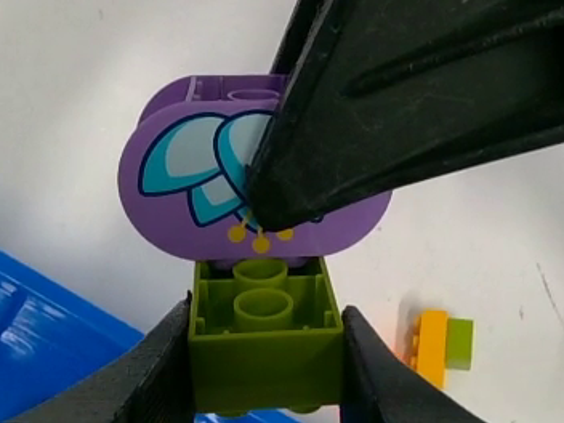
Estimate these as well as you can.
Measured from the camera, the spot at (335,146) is 0.134 m away.
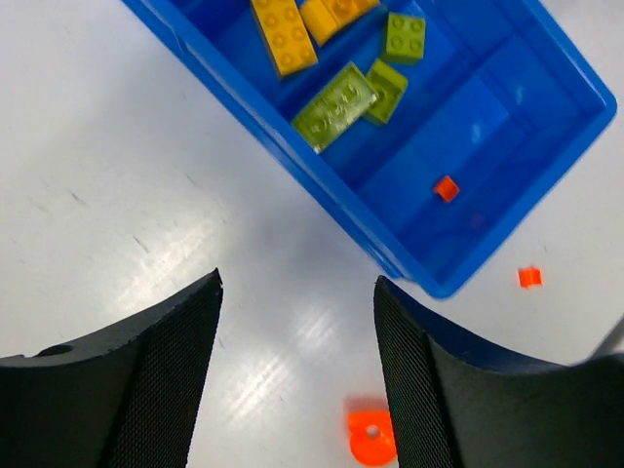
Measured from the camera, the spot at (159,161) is 0.303 m away.
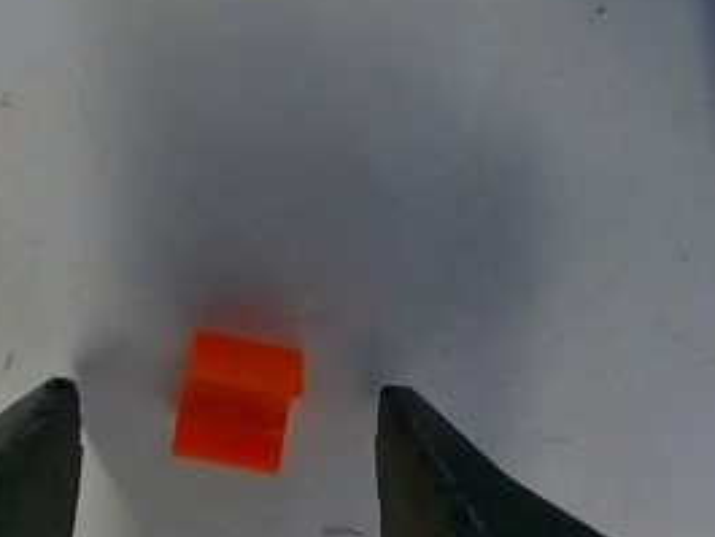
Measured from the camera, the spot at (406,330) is 0.149 m away.
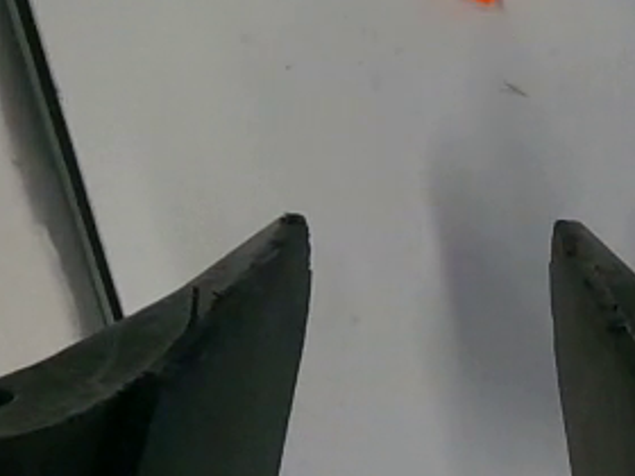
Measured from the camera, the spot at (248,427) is 0.117 m away.
